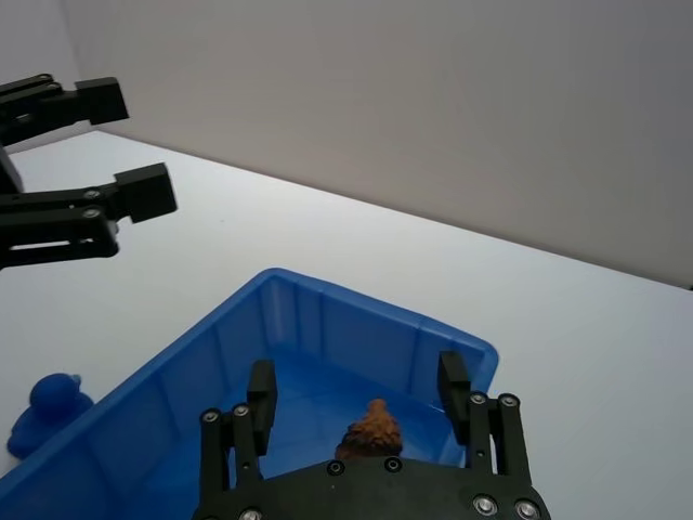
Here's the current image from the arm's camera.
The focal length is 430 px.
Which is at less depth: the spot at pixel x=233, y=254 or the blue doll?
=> the blue doll
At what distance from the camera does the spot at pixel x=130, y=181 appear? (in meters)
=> about 0.156 m
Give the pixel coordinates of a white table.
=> x=563, y=359
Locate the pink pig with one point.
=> can't see any pink pig
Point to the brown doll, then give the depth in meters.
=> x=368, y=430, 0.220 m
